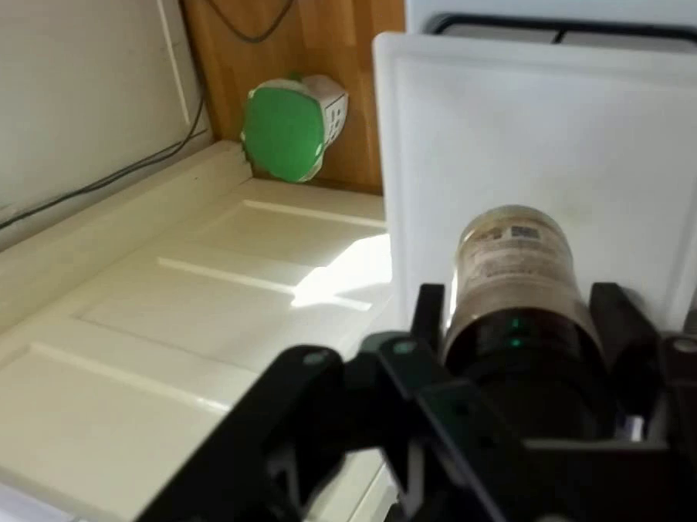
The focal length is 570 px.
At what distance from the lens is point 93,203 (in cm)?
177.8

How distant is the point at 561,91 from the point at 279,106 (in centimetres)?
141.7

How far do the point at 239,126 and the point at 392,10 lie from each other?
746 millimetres

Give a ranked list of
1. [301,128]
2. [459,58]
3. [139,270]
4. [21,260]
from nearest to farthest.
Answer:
1. [459,58]
2. [21,260]
3. [139,270]
4. [301,128]

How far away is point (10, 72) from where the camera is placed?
1.547 metres

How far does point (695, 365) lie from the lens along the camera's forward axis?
0.364 ft

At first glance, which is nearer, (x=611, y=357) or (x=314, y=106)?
(x=611, y=357)

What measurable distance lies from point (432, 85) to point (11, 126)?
4.776 feet

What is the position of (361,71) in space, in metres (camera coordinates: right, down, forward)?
(0.042, -0.564, 1.685)

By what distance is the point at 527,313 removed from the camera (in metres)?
0.145

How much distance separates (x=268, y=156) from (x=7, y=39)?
0.720 metres

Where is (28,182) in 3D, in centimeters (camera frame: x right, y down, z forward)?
(-84.8, -21.1, 162.1)

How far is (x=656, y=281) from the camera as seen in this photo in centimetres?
46.6

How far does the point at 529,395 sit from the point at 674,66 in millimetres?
346

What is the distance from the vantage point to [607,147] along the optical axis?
16.64 inches

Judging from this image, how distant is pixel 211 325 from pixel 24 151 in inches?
29.67

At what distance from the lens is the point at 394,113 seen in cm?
49.4

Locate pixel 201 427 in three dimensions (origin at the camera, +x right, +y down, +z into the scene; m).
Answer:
(-0.258, 0.297, 1.047)

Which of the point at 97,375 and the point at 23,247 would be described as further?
the point at 23,247

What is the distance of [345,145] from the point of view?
185.2cm

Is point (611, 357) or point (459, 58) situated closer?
point (611, 357)

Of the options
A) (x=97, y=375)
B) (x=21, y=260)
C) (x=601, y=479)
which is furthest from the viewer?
(x=21, y=260)

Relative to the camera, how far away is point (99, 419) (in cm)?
110.0
